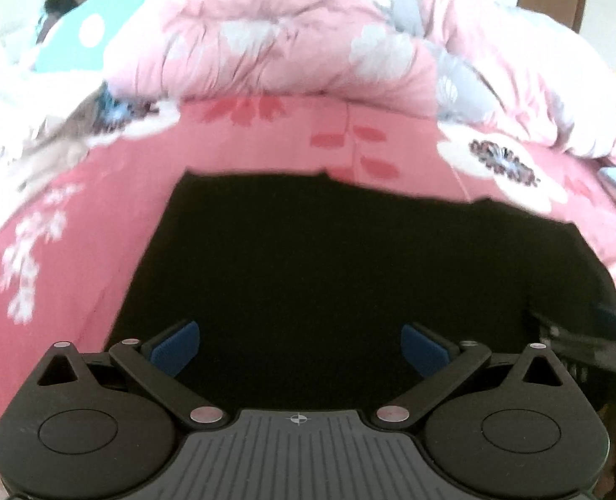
the spot at pixel (267, 462) distance to camera (inches)	1.9
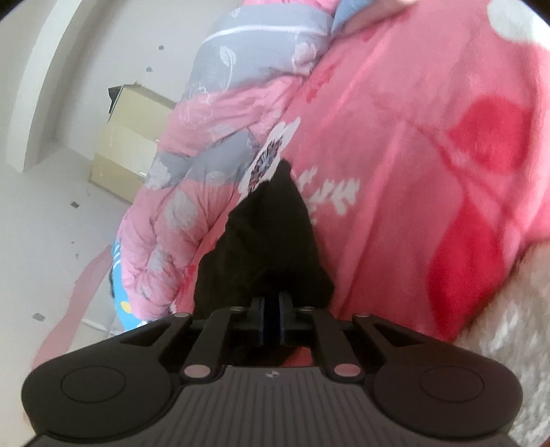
the spot at pixel (363, 163) distance to camera (inches)	6.6
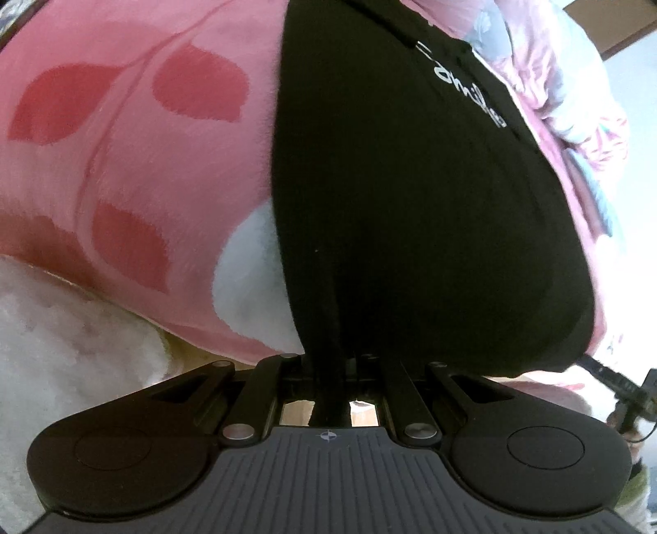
the spot at pixel (419, 13) distance to camera (inches)	14.8
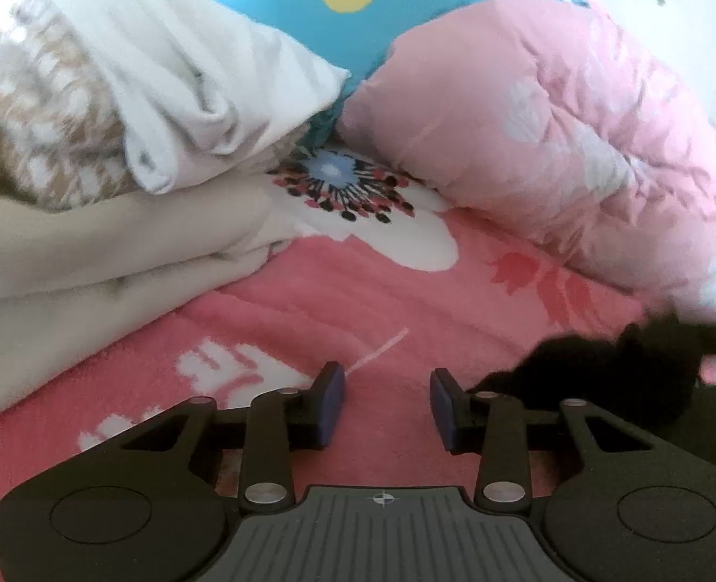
the spot at pixel (476, 249) distance to camera (inches)	12.2
